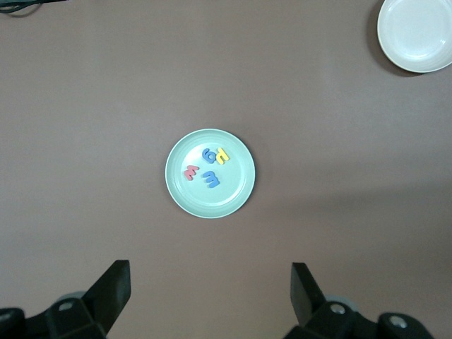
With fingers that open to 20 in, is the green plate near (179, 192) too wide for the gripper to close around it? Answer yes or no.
No.

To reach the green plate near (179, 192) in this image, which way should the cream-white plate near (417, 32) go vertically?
Down.

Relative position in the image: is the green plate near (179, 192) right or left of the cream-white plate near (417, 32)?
Left.

